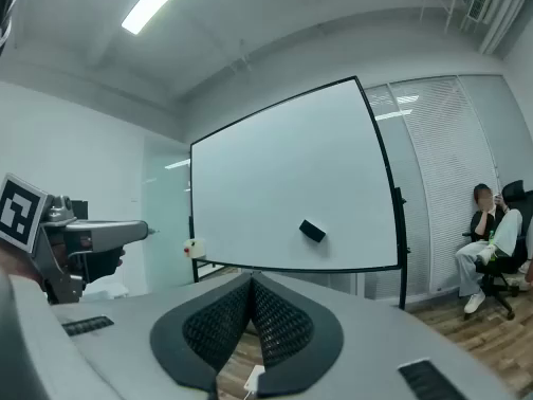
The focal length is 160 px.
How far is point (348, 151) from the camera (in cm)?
63.3
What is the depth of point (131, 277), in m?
1.53
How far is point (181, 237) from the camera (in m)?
2.21
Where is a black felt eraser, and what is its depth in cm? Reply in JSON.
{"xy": [309, 230], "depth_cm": 65.9}
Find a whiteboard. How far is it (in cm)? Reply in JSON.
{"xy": [309, 158], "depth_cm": 72.1}
